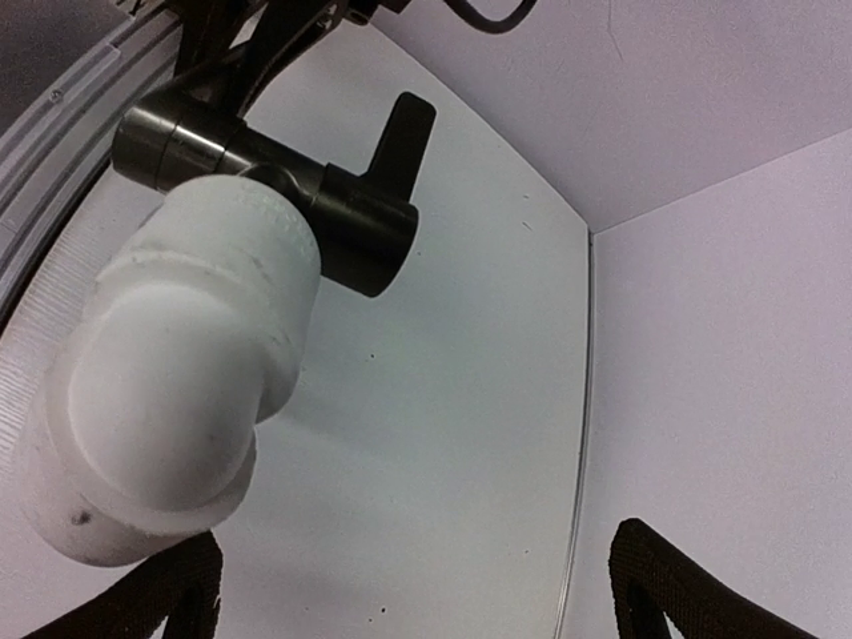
Tell me how far into the scene the fitting at (173,400) sits, measured from the camera.
4.7 cm or so.
In the wrist image, what vertical offset does the fitting at (173,400) have from the end effector's pointing axis?
That's 5.9 cm up, gripper frame.
Sideways adjustment for the fitting at (173,400)?
3.0 cm left to line up with the fitting at (173,400).
